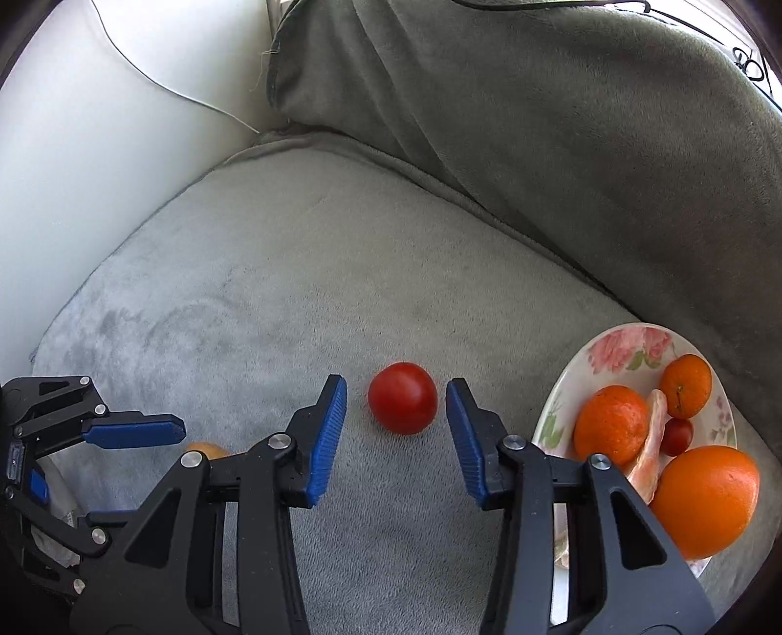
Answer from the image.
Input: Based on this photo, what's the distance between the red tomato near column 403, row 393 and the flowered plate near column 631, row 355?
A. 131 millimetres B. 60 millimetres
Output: A
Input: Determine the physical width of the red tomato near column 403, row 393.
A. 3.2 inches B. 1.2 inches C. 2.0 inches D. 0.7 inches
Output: B
